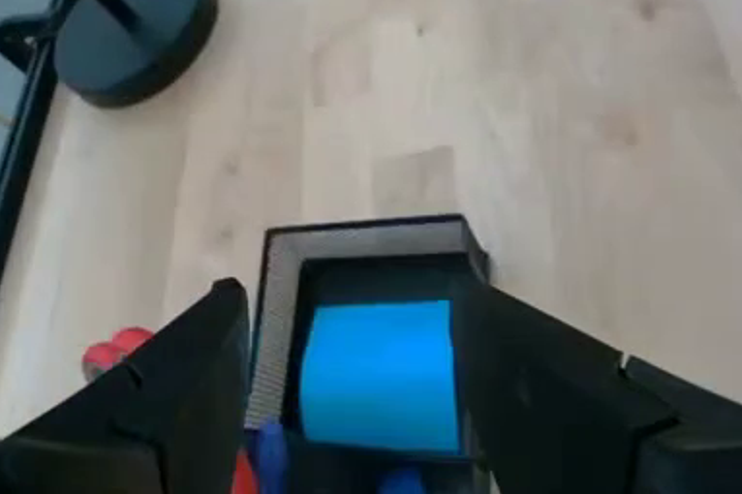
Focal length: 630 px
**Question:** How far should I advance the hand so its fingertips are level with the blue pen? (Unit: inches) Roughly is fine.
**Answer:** Looks like 3 inches.

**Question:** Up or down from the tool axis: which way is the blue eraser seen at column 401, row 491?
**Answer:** In the gripper frame, pointing straight at the blue eraser seen at column 401, row 491 requires the gripper to move down.

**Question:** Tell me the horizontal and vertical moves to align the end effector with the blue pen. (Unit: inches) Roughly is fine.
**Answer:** Jog 1 inch to the left and 4 inches down.

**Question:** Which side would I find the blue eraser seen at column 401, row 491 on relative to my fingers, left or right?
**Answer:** That's right.

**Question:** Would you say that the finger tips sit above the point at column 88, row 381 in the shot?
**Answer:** Yes.

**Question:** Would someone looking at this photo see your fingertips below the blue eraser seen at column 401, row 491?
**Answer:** No.

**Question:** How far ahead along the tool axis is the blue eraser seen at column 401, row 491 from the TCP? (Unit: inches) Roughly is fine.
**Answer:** About 5 inches.

